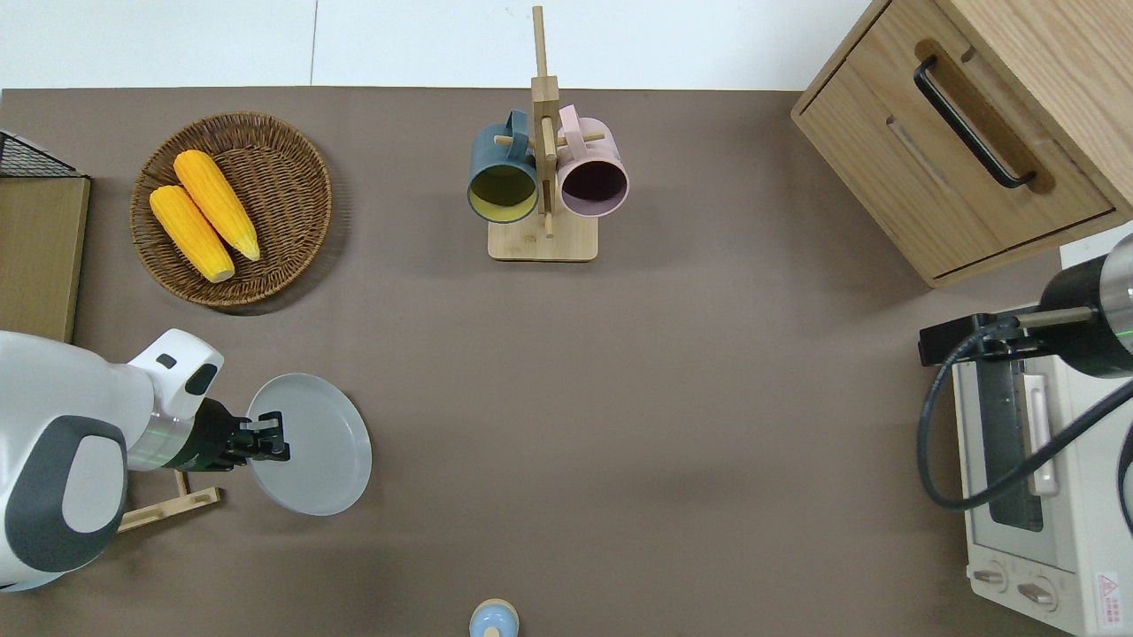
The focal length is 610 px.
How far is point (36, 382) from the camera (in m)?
0.440
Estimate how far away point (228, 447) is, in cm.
64.2
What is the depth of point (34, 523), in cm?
41.2
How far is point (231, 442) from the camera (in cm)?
64.3
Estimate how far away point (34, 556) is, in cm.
41.5
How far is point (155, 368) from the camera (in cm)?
55.9
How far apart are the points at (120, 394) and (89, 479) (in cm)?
8.1
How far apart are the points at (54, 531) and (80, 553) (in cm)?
3.0
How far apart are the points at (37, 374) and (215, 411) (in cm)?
18.0
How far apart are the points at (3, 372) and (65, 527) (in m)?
0.115
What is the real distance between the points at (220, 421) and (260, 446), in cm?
8.4
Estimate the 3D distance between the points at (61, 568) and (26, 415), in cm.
11.1
